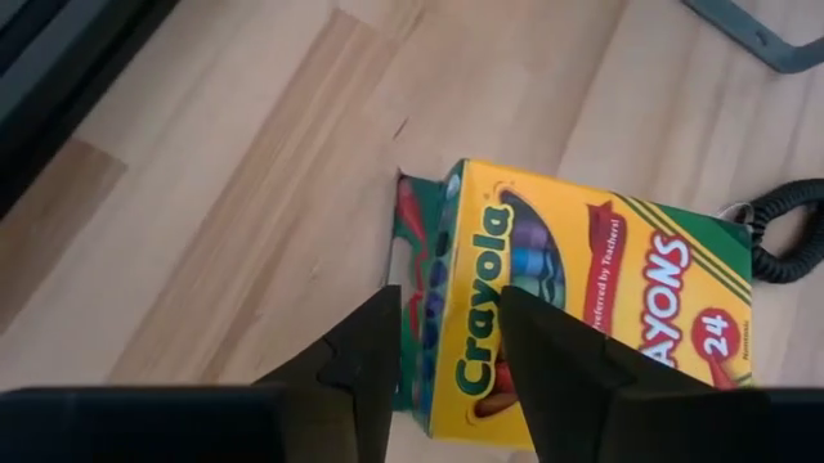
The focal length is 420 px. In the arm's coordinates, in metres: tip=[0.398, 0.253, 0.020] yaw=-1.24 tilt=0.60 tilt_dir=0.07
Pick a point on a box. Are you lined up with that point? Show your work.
Box: pixel (634, 263)
Going straight down, the gripper lands at: (454, 307)
Error right in the image ≈ 0.045 m
Error up in the image ≈ 0.012 m
Image right, in the arm's axes = (cos(yaw), sin(yaw)) = (cos(-1.24), sin(-1.24)) = (0.325, -0.946)
Image up, in the arm's axes = (-sin(yaw), cos(yaw)) = (0.946, 0.325)
Move = error right × image right + error up × image up = 0.045 × (0.325, -0.946) + 0.012 × (0.946, 0.325) = (0.026, -0.039) m
Goal = tip + move = (0.398, 0.253) + (0.026, -0.039) = (0.424, 0.214) m
Distance to move = √(0.026² + (-0.039)²) = 0.047 m
Lined up (within 0.02 m)? 0.047 ≥ 0.02, so no
